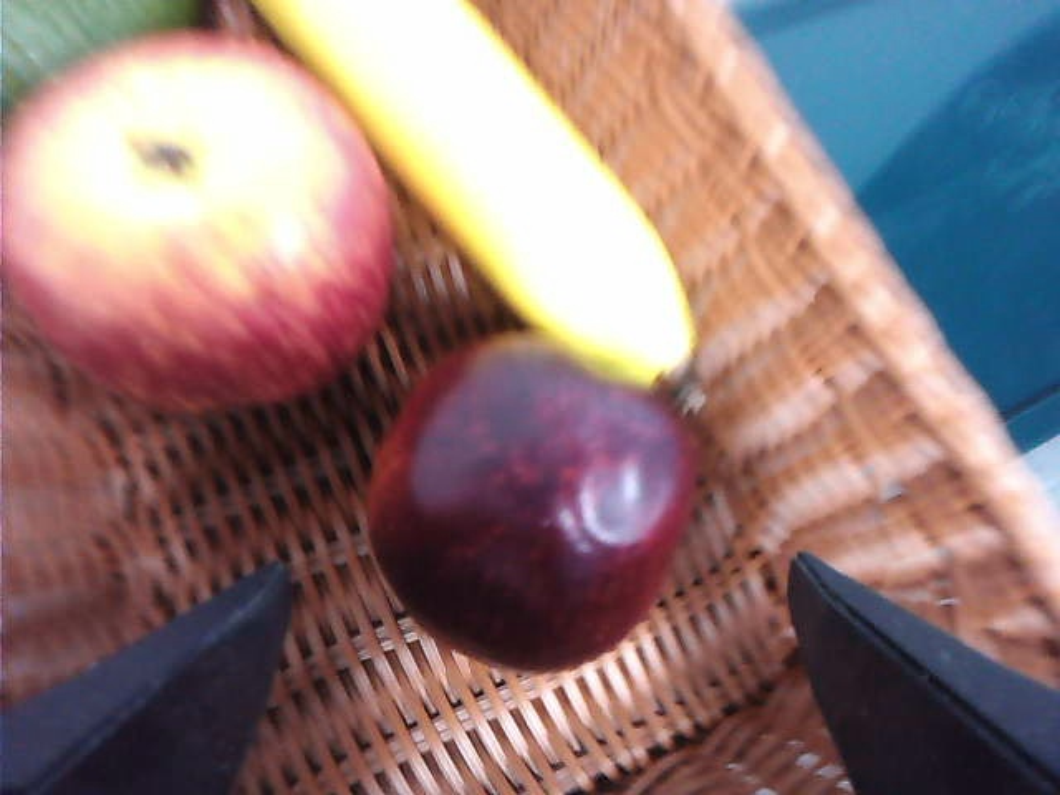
Question: Depth to the plum, please. (Unit: centimetres) Digits only.
Answer: 12.4

Question: To pick up the plum, how wide is it across (centimetres)? Digits only.
Answer: 5.8

Question: Which one is closer up, the larger red-yellow fruit or the yellow banana?
Answer: larger red-yellow fruit

